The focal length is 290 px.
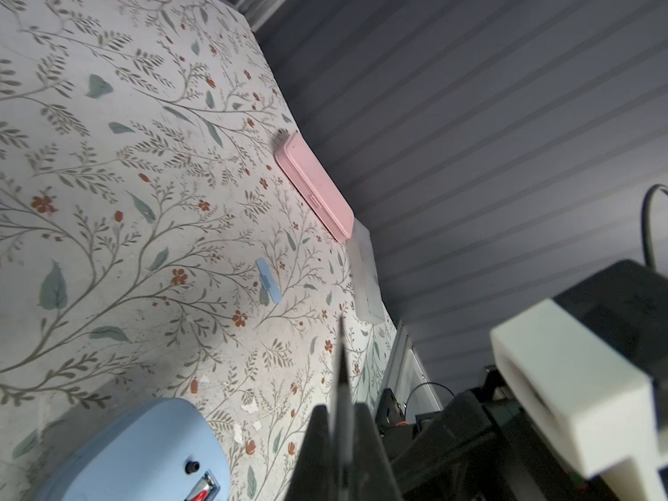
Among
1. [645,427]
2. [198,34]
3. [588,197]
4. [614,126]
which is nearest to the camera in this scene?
[645,427]

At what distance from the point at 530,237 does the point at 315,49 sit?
1.787 feet

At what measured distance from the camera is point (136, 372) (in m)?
0.219

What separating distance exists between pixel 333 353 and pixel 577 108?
21.34 inches

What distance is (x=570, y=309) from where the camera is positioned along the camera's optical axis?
0.080 m

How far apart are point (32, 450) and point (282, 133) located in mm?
490

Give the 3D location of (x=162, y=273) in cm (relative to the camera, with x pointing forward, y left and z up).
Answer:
(26.3, 15.4, -2.0)

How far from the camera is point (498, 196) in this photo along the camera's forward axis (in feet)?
1.842

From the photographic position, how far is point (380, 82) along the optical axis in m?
0.571

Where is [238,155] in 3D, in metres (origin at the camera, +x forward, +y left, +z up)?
(0.413, 0.134, 0.125)

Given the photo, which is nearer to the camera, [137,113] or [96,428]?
[96,428]

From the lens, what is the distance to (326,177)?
0.561m

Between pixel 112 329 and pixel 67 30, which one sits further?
pixel 67 30

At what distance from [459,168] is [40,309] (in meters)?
0.606

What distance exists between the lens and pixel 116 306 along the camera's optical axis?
223mm

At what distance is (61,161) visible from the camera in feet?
0.747

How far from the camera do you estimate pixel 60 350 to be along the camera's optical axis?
0.619ft

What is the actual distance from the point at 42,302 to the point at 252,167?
0.289 meters

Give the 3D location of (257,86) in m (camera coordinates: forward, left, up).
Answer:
(0.526, 0.137, 0.273)

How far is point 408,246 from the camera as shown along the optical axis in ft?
2.131

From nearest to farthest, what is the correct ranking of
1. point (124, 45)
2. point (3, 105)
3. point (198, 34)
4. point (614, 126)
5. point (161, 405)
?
point (161, 405) → point (3, 105) → point (124, 45) → point (198, 34) → point (614, 126)

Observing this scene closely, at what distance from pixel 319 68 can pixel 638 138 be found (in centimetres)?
56.2

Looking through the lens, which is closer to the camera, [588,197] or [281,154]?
[281,154]
